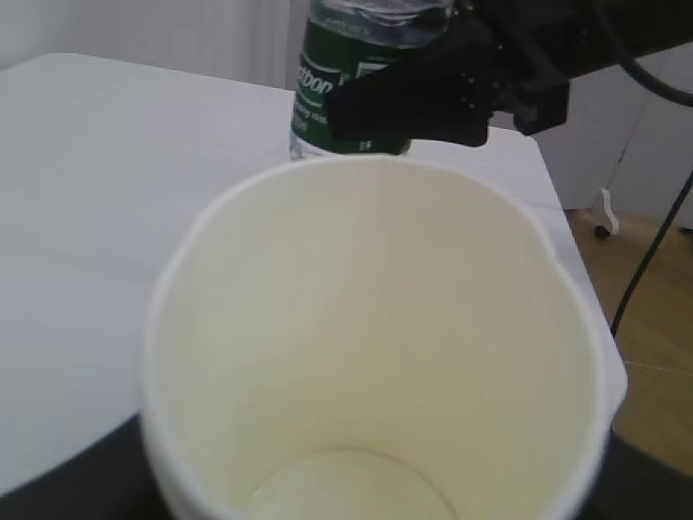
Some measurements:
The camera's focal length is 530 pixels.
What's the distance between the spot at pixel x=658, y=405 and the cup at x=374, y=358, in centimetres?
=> Approximately 140.1 cm
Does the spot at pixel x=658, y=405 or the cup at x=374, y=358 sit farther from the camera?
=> The spot at pixel x=658, y=405
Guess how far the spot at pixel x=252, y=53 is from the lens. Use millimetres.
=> Approximately 1377 mm
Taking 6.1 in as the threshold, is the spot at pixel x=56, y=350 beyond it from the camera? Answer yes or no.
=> Yes
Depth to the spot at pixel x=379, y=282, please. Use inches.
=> Approximately 4.8 in
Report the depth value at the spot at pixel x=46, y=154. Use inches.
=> Approximately 16.9 in
